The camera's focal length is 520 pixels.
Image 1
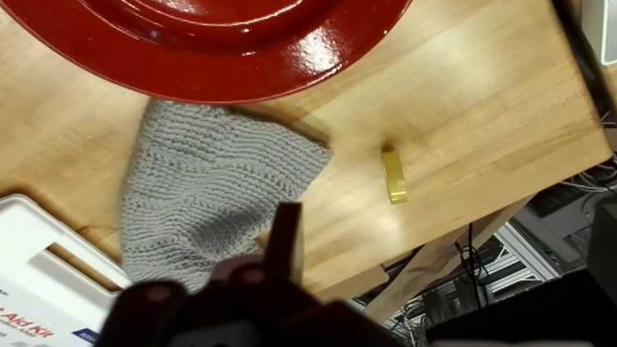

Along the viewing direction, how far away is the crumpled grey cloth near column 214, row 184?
About 0.448 m from the camera.
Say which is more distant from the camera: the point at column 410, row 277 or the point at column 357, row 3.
It would be the point at column 410, row 277.
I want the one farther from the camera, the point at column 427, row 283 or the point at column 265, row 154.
The point at column 427, row 283 sits farther back.
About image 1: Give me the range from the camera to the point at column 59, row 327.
Roughly 0.564 m.
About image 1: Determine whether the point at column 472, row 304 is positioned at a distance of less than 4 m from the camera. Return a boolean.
True
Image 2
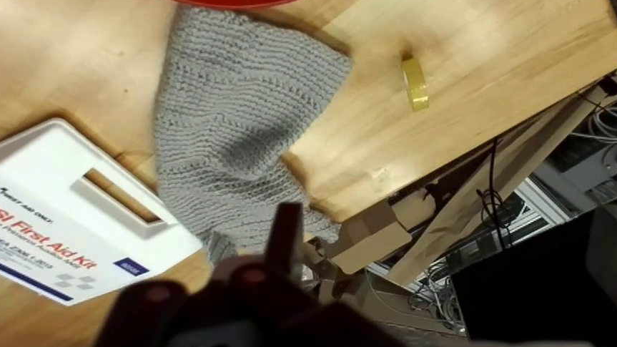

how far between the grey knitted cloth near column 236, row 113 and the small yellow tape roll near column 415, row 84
Roughly 0.160 m in a straight line.
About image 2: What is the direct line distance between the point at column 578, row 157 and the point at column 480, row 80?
Best guess: 1.676 m.
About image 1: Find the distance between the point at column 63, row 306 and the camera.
It's roughly 0.536 m from the lens.
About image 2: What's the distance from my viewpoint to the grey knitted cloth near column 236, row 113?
Looks like 0.472 m.
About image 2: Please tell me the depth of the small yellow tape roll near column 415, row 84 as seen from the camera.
Around 0.429 m.
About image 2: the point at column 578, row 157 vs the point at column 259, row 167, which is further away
The point at column 578, row 157 is the more distant one.
